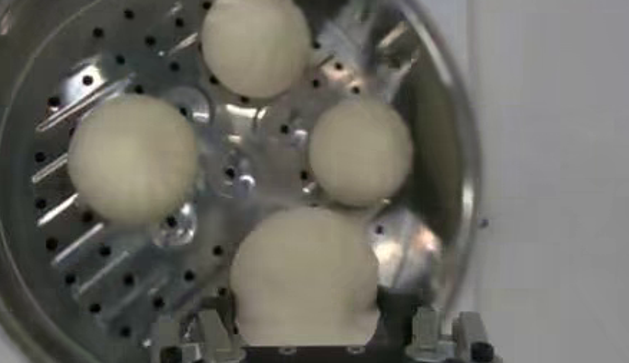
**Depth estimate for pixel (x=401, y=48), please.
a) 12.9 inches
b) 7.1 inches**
a) 12.9 inches

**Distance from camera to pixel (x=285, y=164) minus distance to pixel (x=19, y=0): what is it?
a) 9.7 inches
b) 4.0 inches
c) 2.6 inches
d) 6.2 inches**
b) 4.0 inches

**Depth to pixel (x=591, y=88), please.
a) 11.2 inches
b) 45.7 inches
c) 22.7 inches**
c) 22.7 inches

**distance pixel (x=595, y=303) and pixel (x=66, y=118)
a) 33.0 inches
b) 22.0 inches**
b) 22.0 inches

